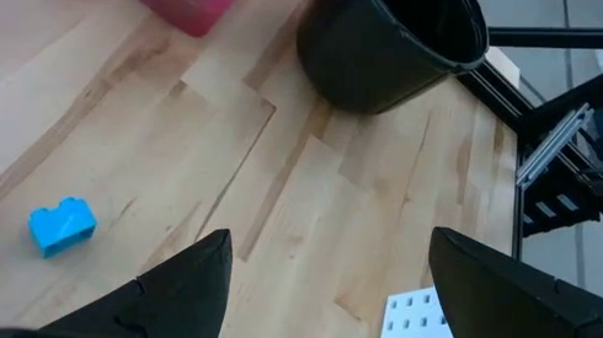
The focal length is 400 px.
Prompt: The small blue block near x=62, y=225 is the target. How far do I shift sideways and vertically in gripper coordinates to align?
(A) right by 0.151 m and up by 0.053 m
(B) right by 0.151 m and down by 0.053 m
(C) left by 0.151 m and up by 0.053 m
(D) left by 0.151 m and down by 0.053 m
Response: D

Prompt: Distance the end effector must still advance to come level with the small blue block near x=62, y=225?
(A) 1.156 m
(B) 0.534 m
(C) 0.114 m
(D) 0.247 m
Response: C

